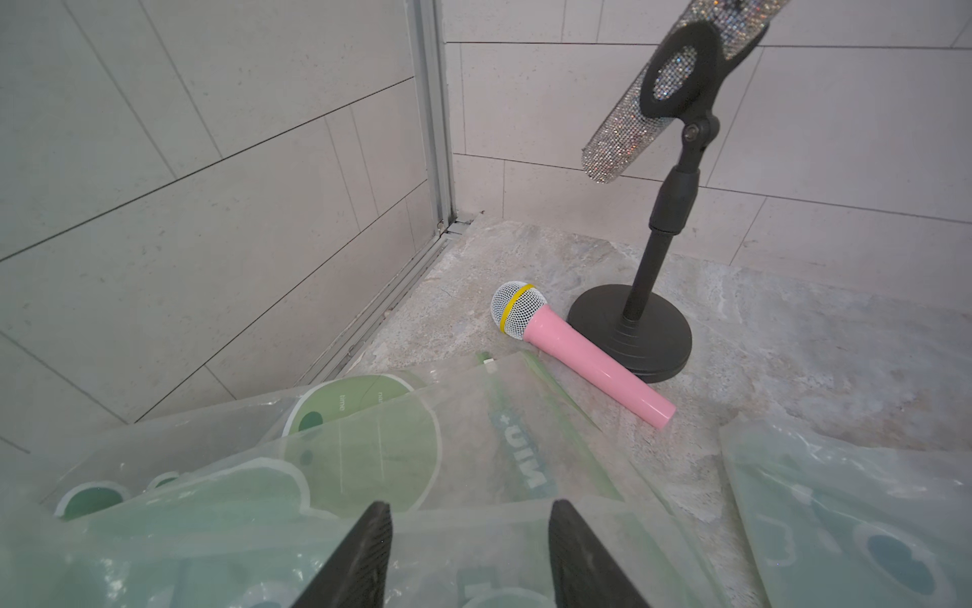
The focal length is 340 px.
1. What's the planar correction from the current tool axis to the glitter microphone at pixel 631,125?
Go 11.4 centimetres to the right and 9.4 centimetres up.
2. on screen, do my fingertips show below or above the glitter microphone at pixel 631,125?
The fingertips appear below the glitter microphone at pixel 631,125 in the photo.
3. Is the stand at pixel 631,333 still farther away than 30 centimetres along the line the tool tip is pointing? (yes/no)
no
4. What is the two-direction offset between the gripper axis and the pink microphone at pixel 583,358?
To center the pink microphone at pixel 583,358 on the tool axis, the gripper moves 9.3 centimetres to the right and 6.8 centimetres down.
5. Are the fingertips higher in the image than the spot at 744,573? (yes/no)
Yes.
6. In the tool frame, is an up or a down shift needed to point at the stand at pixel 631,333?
In the tool frame, pointing straight at the stand at pixel 631,333 requires the gripper to move down.
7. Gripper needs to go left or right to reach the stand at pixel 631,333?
That's right.
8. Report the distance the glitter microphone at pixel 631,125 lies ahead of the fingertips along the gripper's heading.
Approx. 21.2 centimetres.
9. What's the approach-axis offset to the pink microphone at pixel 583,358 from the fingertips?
Roughly 17.7 centimetres ahead of the tips.
